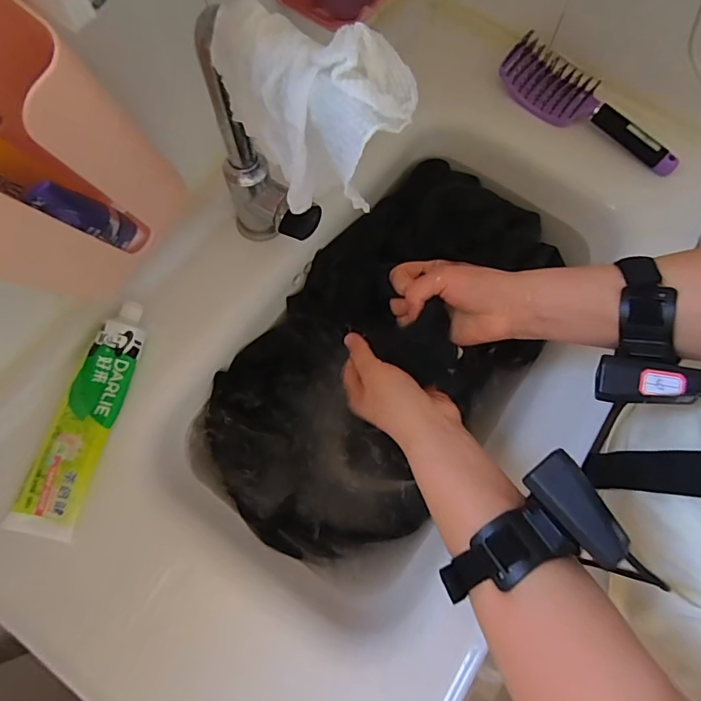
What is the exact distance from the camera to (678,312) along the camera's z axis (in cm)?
33.1

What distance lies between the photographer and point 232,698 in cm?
39.7

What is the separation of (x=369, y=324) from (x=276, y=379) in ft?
0.392

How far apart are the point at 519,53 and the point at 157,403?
22.42 inches

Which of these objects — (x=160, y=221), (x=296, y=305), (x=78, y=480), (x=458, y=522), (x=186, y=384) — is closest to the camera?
(x=458, y=522)

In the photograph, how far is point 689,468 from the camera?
33.6 centimetres

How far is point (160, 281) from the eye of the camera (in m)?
0.480

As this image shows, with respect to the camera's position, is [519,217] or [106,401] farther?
[519,217]

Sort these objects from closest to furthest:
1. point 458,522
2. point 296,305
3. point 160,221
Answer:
point 458,522 → point 160,221 → point 296,305

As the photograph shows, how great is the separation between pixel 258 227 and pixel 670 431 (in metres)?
0.427

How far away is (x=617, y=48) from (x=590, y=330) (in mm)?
400

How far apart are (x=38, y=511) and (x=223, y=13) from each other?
0.409 meters

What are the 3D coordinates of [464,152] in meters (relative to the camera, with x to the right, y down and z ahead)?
(0.147, -0.253, 0.590)

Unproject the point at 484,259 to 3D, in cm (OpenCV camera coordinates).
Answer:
(15.6, -10.6, 53.9)

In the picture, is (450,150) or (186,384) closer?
(186,384)

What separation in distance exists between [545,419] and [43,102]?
45.0 cm

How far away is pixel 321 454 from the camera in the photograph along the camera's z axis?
1.652 ft

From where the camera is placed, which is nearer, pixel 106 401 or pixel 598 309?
pixel 598 309

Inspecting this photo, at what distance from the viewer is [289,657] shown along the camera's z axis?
1.359 feet

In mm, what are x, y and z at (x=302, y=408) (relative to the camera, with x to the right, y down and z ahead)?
(-49, 61, 518)

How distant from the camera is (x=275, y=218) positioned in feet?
1.532

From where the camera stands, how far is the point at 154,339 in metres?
0.476

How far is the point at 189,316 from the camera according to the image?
19.57 inches
